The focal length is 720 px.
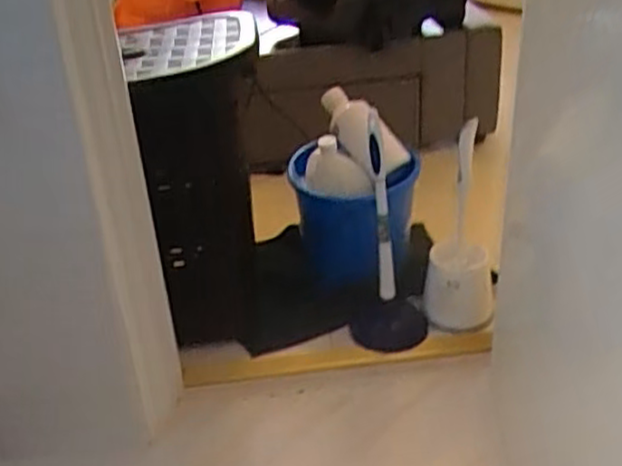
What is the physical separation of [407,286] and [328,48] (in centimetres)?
64.0

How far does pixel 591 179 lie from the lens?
1275mm

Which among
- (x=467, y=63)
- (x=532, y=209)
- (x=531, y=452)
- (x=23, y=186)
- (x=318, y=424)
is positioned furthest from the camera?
(x=467, y=63)

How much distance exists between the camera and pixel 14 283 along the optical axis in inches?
42.36

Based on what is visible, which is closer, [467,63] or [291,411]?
[291,411]

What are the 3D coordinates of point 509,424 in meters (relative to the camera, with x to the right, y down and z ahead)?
(0.314, 0.304, 1.153)

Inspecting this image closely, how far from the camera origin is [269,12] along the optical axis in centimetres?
177.9

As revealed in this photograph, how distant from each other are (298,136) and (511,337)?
36.45 inches

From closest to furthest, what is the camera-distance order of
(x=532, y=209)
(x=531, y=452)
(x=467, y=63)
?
(x=531, y=452), (x=532, y=209), (x=467, y=63)

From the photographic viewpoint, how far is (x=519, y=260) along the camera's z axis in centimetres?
132.5

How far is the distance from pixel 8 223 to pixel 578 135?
3.230ft

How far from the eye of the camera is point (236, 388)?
1271 millimetres

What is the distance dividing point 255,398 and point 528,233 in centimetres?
57.9

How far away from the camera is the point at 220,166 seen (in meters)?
1.271

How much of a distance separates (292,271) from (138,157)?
390 mm

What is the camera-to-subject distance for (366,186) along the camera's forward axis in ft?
4.585

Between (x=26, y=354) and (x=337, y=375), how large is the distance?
52.4 cm

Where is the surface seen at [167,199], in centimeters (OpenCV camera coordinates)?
(-28.3, -6.6, 140.6)

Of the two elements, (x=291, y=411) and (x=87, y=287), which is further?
(x=291, y=411)

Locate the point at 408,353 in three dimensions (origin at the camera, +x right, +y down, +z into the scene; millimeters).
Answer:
(175, 216, 1297)

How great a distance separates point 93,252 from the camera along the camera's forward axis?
1.062 meters

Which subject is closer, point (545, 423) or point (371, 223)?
point (545, 423)

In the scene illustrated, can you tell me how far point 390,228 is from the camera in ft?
4.187
